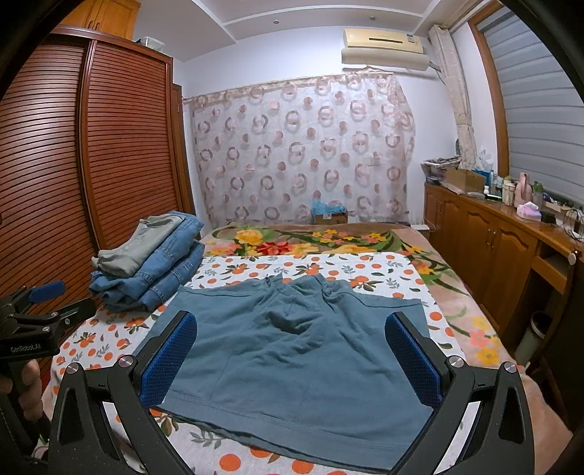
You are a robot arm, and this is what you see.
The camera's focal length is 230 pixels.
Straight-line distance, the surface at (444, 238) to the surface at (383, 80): 1.6 m.
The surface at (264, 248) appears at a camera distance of 1.2 m.
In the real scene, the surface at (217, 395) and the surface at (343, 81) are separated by 2.3 m, point to point.
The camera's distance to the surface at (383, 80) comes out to 1.6 m.
